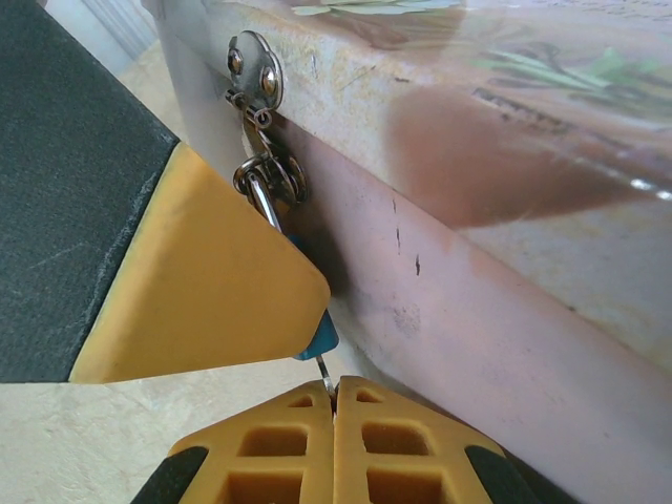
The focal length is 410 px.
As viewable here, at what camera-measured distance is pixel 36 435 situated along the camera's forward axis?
0.832ft

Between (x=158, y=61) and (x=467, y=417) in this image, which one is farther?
(x=158, y=61)

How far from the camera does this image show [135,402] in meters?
0.236

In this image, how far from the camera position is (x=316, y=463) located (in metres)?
0.060

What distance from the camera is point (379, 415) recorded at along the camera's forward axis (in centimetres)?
7.4

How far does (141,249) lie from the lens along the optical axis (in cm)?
5.4

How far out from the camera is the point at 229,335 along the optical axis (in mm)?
65

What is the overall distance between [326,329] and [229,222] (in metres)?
0.037

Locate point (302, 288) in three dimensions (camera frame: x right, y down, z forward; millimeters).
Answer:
(-6, 7, 75)

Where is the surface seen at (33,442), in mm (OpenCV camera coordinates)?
(-184, 118, 251)

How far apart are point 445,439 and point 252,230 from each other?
0.046 m

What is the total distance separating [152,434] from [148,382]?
3.1cm

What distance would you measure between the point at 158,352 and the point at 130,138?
2.9 centimetres

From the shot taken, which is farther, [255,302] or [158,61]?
[158,61]

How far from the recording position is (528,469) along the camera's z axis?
2.59 inches

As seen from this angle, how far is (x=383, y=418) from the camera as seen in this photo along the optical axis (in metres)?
0.073

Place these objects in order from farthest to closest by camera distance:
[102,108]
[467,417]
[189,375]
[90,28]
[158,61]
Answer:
[90,28] → [158,61] → [189,375] → [467,417] → [102,108]

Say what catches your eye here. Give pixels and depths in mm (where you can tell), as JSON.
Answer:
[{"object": "riveted plate", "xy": [251, 63]}, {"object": "key", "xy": [322, 340], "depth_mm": 87}]
